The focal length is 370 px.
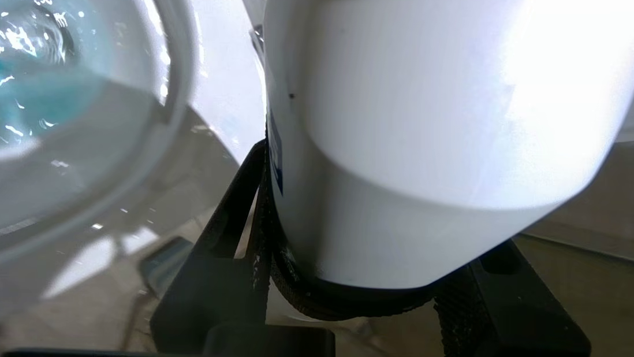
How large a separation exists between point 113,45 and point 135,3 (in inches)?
2.28

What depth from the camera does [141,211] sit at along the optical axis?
0.329m

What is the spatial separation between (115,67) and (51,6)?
8.5 cm

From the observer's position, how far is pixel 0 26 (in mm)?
351

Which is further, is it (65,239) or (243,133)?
(243,133)

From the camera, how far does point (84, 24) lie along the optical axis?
36.9 centimetres

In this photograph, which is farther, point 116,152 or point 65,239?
point 116,152

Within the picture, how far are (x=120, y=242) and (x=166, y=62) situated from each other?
0.544ft

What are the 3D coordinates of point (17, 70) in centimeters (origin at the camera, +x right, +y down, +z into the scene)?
(-31.0, -11.1, 37.7)

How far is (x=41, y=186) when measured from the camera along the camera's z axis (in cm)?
33.9

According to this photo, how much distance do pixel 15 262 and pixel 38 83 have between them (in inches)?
8.13

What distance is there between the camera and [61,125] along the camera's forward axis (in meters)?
0.371

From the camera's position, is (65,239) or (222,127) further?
(222,127)

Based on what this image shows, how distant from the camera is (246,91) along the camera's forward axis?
1.190 ft

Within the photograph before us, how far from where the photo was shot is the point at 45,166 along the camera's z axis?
350 mm

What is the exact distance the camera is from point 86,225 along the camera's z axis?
305mm

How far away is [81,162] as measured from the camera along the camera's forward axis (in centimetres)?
35.3

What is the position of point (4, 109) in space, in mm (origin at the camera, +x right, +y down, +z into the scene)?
(-313, -69, 367)

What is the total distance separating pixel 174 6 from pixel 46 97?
191 millimetres

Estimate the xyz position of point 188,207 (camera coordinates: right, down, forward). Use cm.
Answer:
(-12.4, 2.8, 35.8)

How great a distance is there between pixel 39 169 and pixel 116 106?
9.1cm
